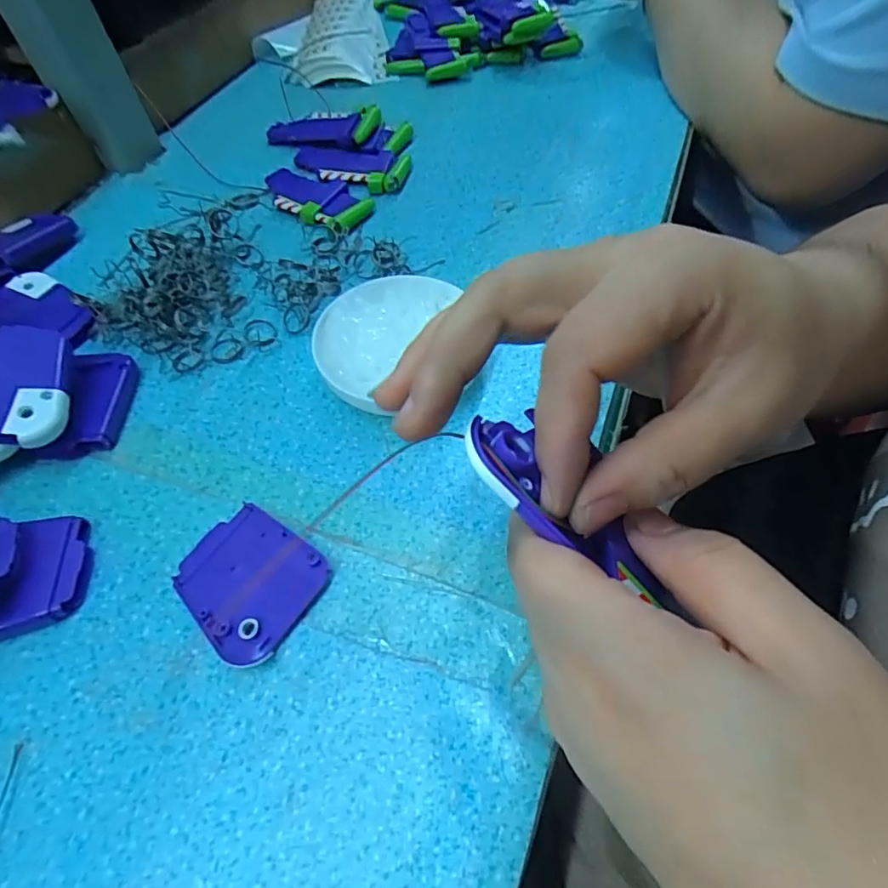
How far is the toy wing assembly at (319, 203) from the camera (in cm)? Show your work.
Edges: (265, 183), (375, 208)
Physical span ≈ 8.0 cm
Span in the image = √((375 - 265)² + (208 - 183)²) = 113 px
Focal length ≈ 530 px
Depth = focal length × physical span / span in the image = 530 × 8.0 / 113 = 37.5 cm
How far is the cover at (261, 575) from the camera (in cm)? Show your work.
Edges: (310, 543), (220, 658)
Physical span ≈ 6.2 cm
Span in the image = √((310 - 220)² + (658 - 543)²) = 146 px
Depth = focal length × physical span / span in the image = 530 × 6.2 / 146 = 22.5 cm
